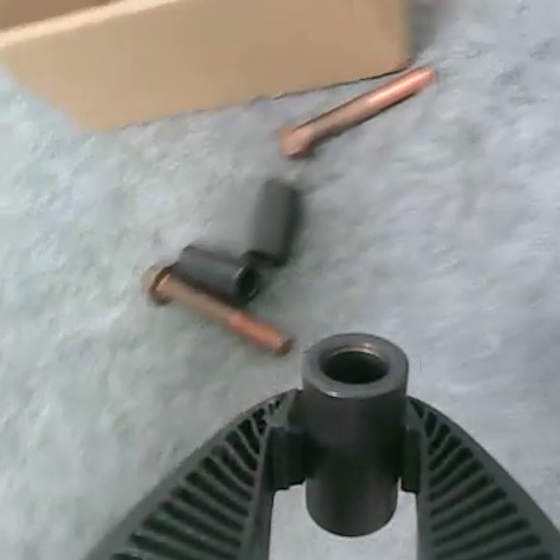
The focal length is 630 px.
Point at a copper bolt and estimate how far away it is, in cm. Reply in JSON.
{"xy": [300, 139], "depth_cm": 27.6}
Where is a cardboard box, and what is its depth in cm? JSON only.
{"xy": [108, 53], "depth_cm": 28.0}
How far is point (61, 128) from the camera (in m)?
0.351
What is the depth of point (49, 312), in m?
0.306
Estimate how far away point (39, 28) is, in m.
0.277
